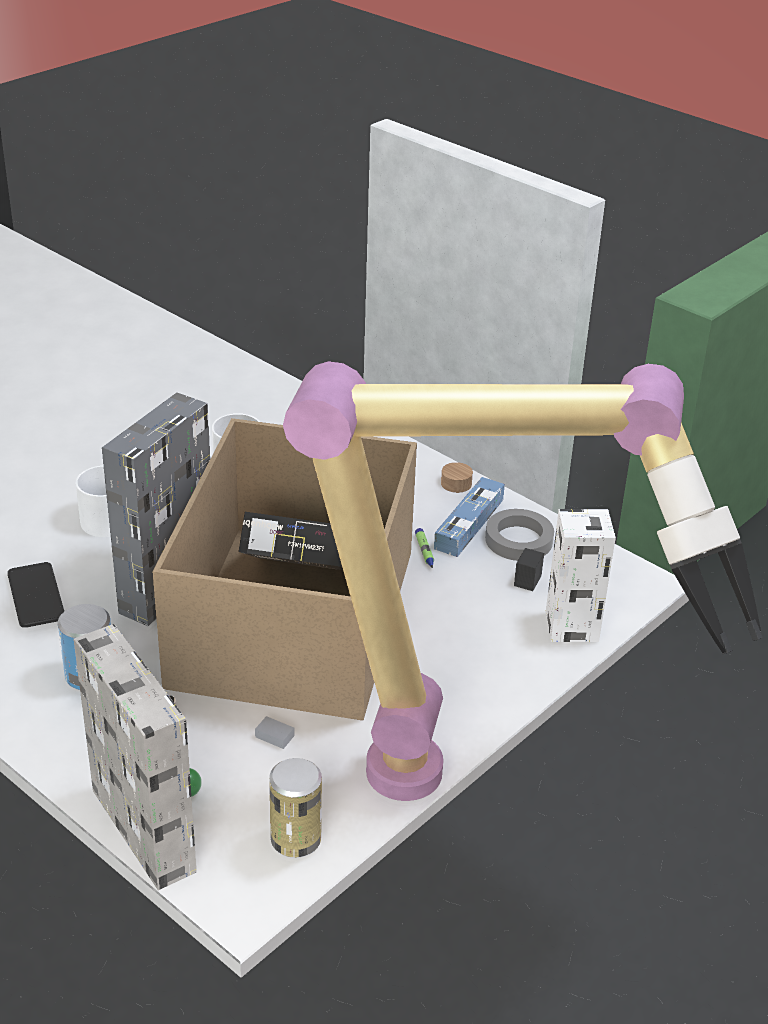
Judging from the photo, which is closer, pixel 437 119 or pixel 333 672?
pixel 333 672

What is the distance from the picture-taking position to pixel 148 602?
2189 millimetres

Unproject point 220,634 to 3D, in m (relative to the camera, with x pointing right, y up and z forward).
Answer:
(-0.229, -0.172, 2.016)

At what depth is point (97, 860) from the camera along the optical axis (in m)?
2.985

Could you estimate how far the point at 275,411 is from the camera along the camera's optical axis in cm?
271.9

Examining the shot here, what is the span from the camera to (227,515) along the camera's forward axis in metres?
2.319

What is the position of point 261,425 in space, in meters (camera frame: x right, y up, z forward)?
(-0.194, 0.137, 2.277)

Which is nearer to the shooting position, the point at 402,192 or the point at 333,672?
the point at 333,672

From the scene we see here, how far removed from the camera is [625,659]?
3539 mm

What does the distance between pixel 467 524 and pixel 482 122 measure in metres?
4.358

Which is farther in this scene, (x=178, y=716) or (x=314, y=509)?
(x=314, y=509)

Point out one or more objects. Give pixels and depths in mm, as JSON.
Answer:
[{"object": "box", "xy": [469, 517], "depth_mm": 2406}]

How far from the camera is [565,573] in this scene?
2.132 meters

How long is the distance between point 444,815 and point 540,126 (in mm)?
4048

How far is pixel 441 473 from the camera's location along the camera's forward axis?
8.314 feet

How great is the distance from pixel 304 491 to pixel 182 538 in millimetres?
320

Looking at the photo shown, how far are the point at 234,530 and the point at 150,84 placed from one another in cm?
475.9

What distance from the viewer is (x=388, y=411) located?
5.403 feet
